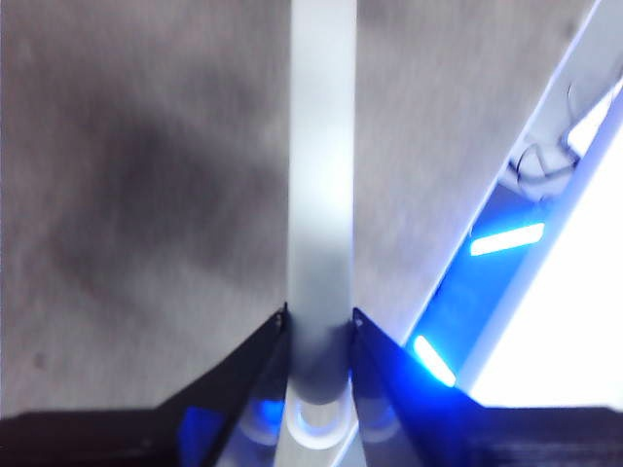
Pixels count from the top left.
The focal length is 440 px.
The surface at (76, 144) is 0.0 cm above the floor.
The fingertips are 9.0 cm off the floor.
